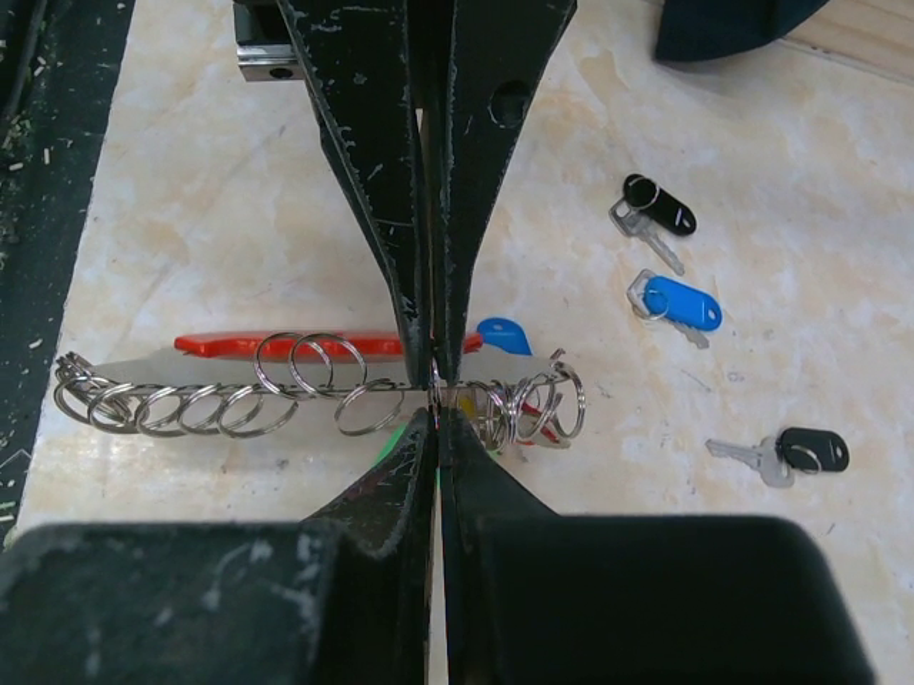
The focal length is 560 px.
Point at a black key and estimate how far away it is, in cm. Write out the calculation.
Position in the image: (810, 450)
Opposite edges: (812, 430), (812, 473)
Span in pixels = 473 - 430 = 43 px
True span ~ 2.3 cm
Distance = focal length * true span / span in pixels = 560 * 2.3 / 43 = 30.0 cm
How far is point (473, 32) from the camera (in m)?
0.09
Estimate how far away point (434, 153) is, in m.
0.11
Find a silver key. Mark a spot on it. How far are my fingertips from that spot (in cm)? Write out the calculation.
Where the fingertips would meet: pixel (442, 423), depth ~ 14.9 cm
Silver key: pixel (636, 224), depth ~ 30.2 cm
Ahead = object depth - fingertip depth = 30.2 - 14.9 = 15.3 cm
Right of the fingertips ~ 10.1 cm
Down from the fingertips ~ -8.6 cm
Distance = sqrt(ahead**2 + right**2 + down**2) = sqrt(15.3**2 + 10.1**2 + (-8.6)**2) = 20.2 cm
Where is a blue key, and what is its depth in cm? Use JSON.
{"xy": [671, 300], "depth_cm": 28.9}
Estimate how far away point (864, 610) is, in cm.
28.0
